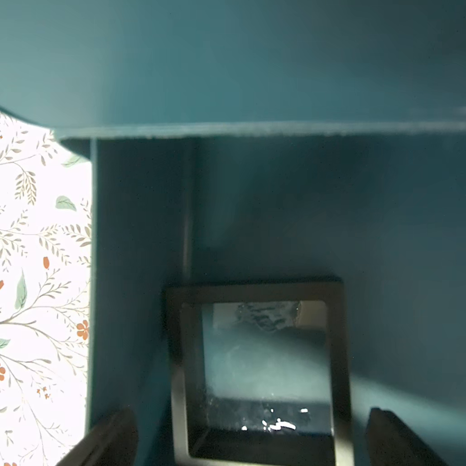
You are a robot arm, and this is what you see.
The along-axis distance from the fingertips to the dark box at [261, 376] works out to 3.3 centimeters.
